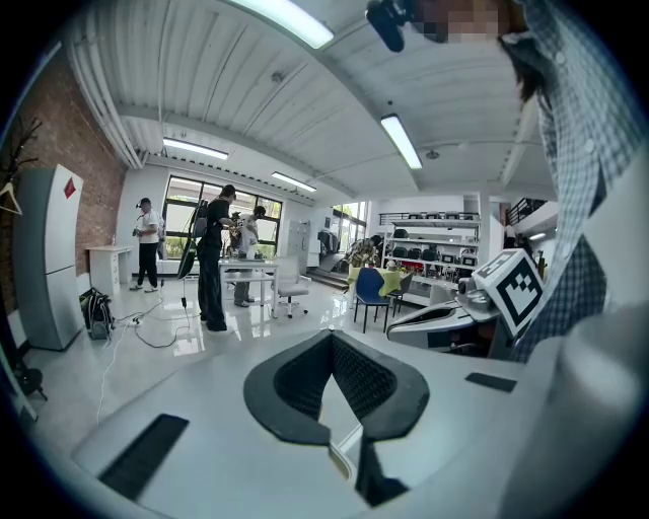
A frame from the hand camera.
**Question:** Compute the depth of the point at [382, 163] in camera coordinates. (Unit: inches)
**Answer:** 106.1 in

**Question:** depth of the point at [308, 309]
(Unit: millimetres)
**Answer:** 2522 mm

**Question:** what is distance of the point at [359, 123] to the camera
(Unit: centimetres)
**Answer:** 174.6 cm

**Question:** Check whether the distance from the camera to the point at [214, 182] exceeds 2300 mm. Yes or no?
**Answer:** yes

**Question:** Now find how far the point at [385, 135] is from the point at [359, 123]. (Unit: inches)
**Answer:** 16.3 in

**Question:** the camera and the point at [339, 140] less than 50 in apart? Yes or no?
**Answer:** no

